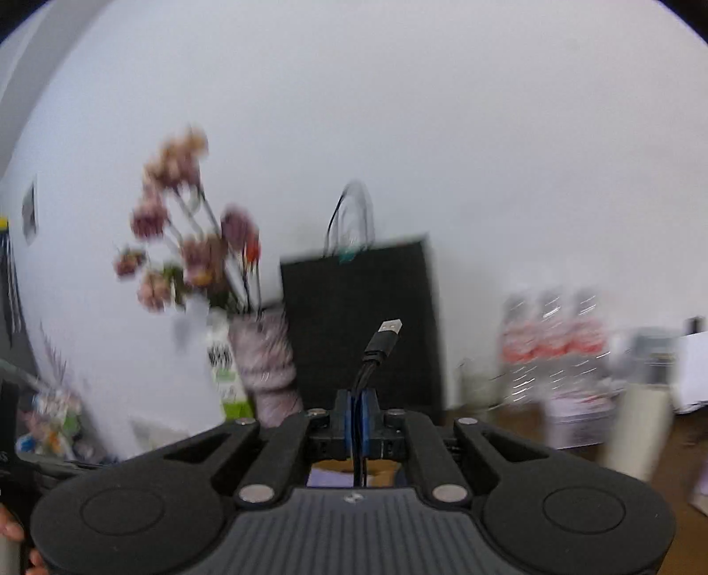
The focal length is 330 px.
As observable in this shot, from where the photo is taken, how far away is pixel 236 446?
0.241ft

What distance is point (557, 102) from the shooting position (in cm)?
39.7

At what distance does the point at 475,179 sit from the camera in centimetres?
49.1

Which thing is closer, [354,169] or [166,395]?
[354,169]

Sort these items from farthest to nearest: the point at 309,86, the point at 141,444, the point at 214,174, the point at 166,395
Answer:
1. the point at 141,444
2. the point at 166,395
3. the point at 214,174
4. the point at 309,86

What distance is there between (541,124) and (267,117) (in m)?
0.531

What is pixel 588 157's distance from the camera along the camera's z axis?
407 millimetres

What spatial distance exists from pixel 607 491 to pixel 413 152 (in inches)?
22.44

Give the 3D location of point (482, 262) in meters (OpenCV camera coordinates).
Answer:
(0.214, -0.095, 0.525)

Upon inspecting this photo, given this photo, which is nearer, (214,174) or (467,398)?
(467,398)

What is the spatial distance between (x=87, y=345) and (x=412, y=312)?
1410mm

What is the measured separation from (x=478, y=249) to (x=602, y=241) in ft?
0.756

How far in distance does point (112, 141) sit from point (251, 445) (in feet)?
3.946

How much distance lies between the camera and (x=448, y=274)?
551mm

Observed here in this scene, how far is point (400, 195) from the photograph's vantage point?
21.29 inches

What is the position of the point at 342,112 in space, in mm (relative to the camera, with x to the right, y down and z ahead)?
(-26, -386, 530)

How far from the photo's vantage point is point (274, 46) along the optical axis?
0.526 m

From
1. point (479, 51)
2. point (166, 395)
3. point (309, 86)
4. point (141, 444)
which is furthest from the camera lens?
point (141, 444)

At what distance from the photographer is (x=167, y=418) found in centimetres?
97.4

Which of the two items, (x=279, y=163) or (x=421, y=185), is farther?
(x=279, y=163)

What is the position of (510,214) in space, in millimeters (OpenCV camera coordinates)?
(257, -174, 486)

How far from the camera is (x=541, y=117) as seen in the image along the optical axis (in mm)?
417

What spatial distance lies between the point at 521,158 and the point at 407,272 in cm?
28.7
